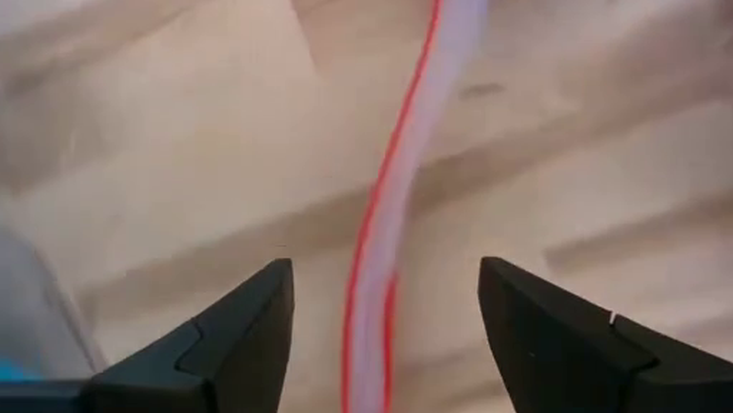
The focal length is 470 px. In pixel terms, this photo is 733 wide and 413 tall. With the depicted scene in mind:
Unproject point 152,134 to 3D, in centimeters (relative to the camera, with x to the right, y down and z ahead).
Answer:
(-8.5, -2.9, 18.1)

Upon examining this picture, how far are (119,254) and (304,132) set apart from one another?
0.095 meters

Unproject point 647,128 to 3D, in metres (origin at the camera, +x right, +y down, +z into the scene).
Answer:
(0.098, -0.027, 0.163)

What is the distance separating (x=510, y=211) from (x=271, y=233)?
9.2cm

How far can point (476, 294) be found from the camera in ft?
0.587

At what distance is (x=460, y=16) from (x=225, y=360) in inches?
5.26

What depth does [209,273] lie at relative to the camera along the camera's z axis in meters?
0.189

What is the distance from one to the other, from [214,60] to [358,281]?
9.9 centimetres

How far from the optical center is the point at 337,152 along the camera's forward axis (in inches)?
6.91

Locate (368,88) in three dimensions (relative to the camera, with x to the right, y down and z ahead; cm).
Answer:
(0.1, -4.3, 17.0)

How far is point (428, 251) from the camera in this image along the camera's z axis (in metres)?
0.178

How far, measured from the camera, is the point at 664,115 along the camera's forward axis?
6.38 inches

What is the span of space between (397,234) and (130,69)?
0.121 meters

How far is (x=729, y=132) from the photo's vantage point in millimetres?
161

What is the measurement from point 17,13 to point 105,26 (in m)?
0.038

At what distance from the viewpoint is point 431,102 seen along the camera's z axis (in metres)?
0.167

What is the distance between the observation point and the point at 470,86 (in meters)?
0.166

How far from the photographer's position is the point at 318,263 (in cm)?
18.4
